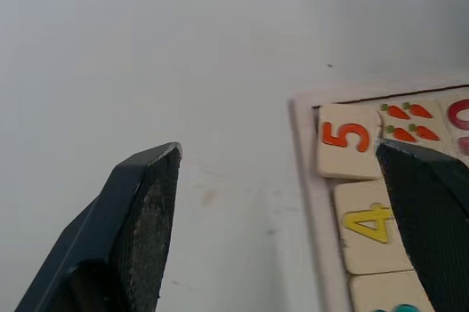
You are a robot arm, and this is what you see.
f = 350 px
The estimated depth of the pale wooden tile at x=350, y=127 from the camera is sixteen centimetres.
